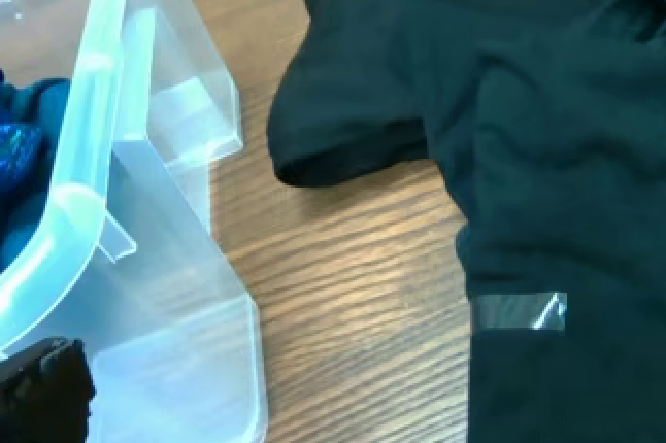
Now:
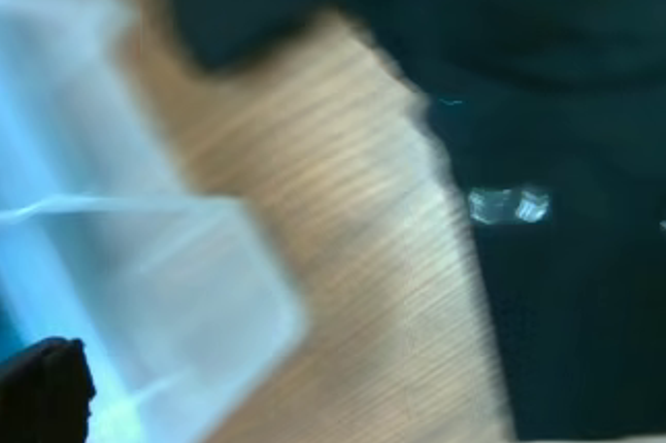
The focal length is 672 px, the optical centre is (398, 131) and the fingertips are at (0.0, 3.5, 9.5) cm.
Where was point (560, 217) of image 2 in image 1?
[575, 329]
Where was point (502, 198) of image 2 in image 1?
[515, 305]
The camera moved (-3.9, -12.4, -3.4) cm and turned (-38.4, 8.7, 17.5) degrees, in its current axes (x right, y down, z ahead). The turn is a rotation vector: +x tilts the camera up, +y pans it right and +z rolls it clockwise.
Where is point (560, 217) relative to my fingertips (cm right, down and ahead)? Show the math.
In image 1: (575, 329)
Lens distortion: small
With the camera's turn undone = (575, 329) rotated by (38.4, -8.7, -17.5) degrees = (454, -183)
Parallax in y = -183 - 217 = -400 px
Pixels from centre = -183 - 131 = -314 px
Depth = (focal length * move down - pixels from centre * move ahead) / parallax = (672 * (-12.4) - (-314) * (-3.4)) / (-400) = (-8332.8 - 1067.6) / (-400) = -9400.4 / (-400) = 23.5 cm
Right of the camera = (x - centre x) * depth / focal length = (560 - 398) * 23.5 / 672 = 5.7 cm
Down from the camera = (y - centre y) * depth / focal length = (217 - 131) * 23.5 / 672 = 3.0 cm
From the fingertips = (right, down, depth) - fingertips = (5.7, 3.0, 23.5) - (0.0, 3.5, 9.5) = (5.7, -0.5, 14.0) cm
Would closing now pinch that exact spot? no
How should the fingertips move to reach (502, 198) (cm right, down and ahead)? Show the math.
In image 1: (515, 305)
Lens distortion: small
With the camera's turn undone = (515, 305) rotated by (38.4, -8.7, -17.5) degrees = (390, -190)
Parallax in y = -190 - 198 = -388 px
Pixels from centre = -190 - 131 = -321 px
Depth = (focal length * move down - pixels from centre * move ahead) / parallax = (672 * (-12.4) - (-321) * (-3.4)) / (-388) = (-8332.8 - 1091.4) / (-388) = -9424.2 / (-388) = 24.3 cm
Right of the camera = (x - centre x) * depth / focal length = (502 - 398) * 24.3 / 672 = 3.8 cm
Down from the camera = (y - centre y) * depth / focal length = (198 - 131) * 24.3 / 672 = 2.4 cm
From the fingertips = (right, down, depth) - fingertips = (3.8, 2.4, 24.3) - (0.0, 3.5, 9.5) = (3.8, -1.1, 14.8) cm
Would closing now pinch that exact spot? no
